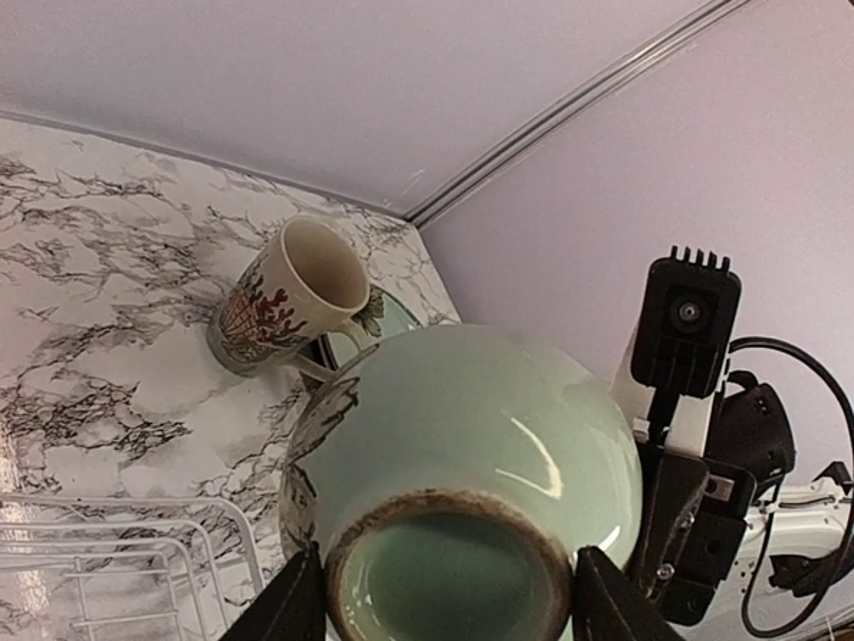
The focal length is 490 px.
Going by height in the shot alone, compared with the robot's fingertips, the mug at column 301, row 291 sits higher.
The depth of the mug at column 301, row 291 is 341 mm.
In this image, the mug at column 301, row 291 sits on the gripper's left.
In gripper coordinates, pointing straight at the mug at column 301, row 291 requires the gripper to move down.
